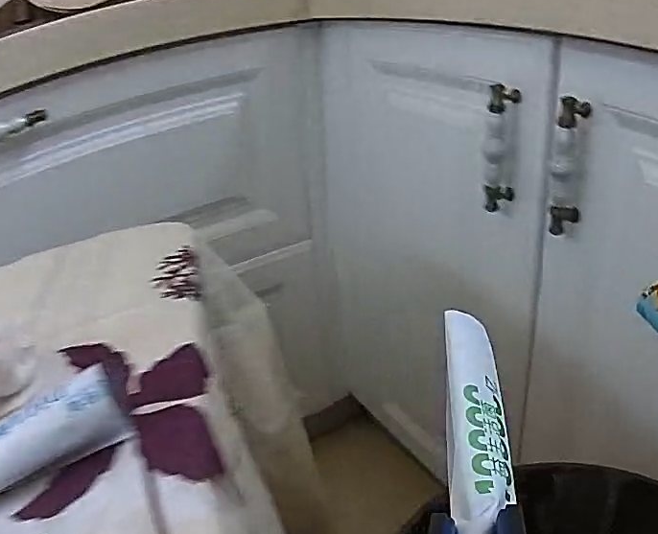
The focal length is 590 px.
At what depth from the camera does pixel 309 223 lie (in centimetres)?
87.1

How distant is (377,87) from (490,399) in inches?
23.39

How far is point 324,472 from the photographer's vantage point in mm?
952

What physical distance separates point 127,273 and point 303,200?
19.97 inches

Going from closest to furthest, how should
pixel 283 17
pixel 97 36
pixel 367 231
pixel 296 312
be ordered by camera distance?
pixel 97 36
pixel 283 17
pixel 367 231
pixel 296 312

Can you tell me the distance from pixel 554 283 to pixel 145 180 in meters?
0.51

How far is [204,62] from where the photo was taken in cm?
70.0

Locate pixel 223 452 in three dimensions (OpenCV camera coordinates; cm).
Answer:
(-4.4, 7.1, 22.5)

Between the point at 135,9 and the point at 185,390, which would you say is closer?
the point at 185,390

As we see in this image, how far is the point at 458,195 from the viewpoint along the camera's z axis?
23.70 inches

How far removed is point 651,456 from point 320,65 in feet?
2.08

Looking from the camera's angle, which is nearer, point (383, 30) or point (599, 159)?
point (599, 159)

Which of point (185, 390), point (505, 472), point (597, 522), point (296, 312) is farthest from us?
point (296, 312)

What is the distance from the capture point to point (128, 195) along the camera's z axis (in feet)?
2.34

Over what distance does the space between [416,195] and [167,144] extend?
0.32 meters

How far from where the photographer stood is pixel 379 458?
0.95 m

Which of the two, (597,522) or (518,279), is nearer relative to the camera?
(597,522)

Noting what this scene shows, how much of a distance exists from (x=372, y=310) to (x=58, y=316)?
576mm

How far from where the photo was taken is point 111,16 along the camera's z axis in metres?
0.60

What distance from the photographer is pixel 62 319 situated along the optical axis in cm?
32.4

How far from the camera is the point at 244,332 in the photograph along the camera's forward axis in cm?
51.2

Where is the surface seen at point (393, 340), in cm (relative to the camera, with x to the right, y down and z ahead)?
(9.2, 10.5, 82.7)

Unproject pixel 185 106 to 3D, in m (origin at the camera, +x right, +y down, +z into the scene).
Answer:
(-0.186, -0.204, 0.713)
